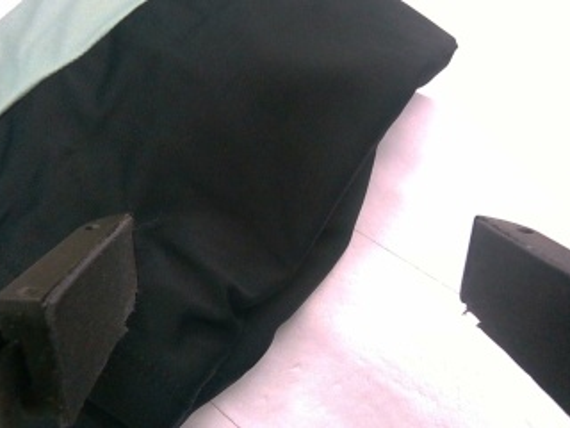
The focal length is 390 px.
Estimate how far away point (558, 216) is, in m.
0.175
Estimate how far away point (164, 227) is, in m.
0.130
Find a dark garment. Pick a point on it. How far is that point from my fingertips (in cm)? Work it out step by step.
Where the fingertips would meet: at (293, 236), depth ≈ 11.2 cm
Dark garment: at (207, 129), depth ≈ 13.6 cm
Forward = object depth − fingertip depth = 13.6 − 11.2 = 2.4 cm
Right of the fingertips ≈ -2.8 cm
Down from the fingertips ≈ -3.6 cm
Distance = √(forward² + right² + down²) = √(2.4² + (-2.8)² + (-3.6)²) = 5.2 cm
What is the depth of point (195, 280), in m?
0.125
